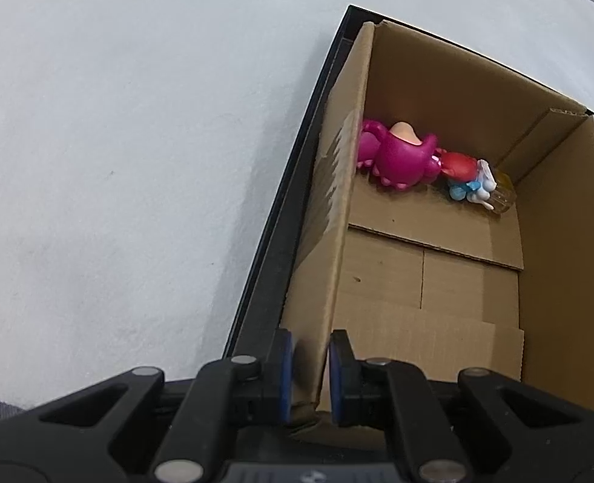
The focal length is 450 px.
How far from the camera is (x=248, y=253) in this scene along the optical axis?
9.91 inches

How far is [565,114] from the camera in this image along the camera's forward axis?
0.726 feet

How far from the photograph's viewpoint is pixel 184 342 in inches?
8.91

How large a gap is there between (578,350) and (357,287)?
0.12m

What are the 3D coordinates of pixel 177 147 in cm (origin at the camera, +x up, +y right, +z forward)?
(5.8, -7.5, 27.2)

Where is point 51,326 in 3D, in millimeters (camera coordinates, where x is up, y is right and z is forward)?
(-46, -133, 216)

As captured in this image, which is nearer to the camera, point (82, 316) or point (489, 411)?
point (489, 411)

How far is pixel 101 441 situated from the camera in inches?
2.54

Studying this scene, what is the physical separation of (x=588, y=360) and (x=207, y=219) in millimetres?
219

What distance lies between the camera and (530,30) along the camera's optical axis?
404 millimetres

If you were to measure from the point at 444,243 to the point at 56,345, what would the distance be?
0.749 feet

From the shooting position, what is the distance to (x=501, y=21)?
0.40m

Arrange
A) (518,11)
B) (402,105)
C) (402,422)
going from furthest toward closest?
(518,11) → (402,105) → (402,422)

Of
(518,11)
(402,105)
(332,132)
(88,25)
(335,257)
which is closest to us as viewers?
(335,257)

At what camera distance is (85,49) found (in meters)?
0.29

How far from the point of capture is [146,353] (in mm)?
220

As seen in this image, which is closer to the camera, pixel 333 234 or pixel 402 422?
pixel 402 422

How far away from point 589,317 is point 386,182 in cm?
13.9

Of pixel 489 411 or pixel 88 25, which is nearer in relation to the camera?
pixel 489 411

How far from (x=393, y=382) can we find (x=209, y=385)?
0.04m

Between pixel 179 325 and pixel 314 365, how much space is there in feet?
0.37

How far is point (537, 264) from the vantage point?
24.7 centimetres

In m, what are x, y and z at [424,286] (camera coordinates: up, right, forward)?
(-0.026, 0.073, 0.251)
